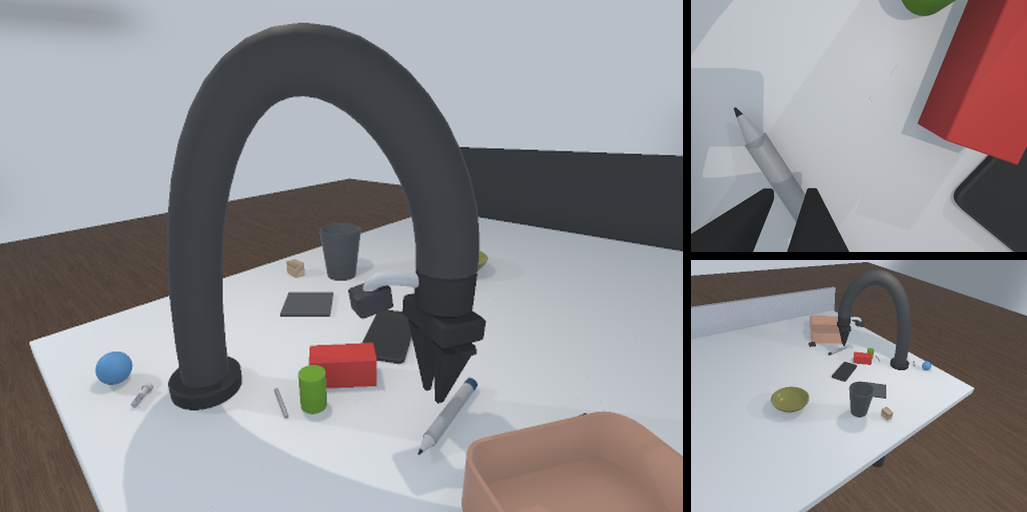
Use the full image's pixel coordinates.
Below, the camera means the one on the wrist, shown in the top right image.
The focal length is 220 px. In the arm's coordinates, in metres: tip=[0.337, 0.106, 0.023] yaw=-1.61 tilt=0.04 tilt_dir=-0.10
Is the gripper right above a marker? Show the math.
Marker: at (771, 165)
Going straight down, the gripper lands at: (801, 165)
Offset right in the picture ≈ -0.015 m
Offset up in the picture ≈ 0.006 m
Picture right, in the arm's axes = (cos(yaw), sin(yaw)) = (cos(-1.61), sin(-1.61)) = (-0.039, -0.999)
Picture up, in the arm's axes = (-sin(yaw), cos(yaw)) = (0.999, -0.039)
Move = offset right × picture right + offset up × picture up = -0.015 × (-0.039, -0.999) + 0.006 × (0.999, -0.039) = (0.007, 0.015) m
New position = tip + move = (0.337, 0.106) + (0.007, 0.015) = (0.344, 0.121) m
Distance to move = √(0.007² + 0.015²) = 0.017 m
Lined up (within 0.02 m)? 0.017 < 0.02, so yes
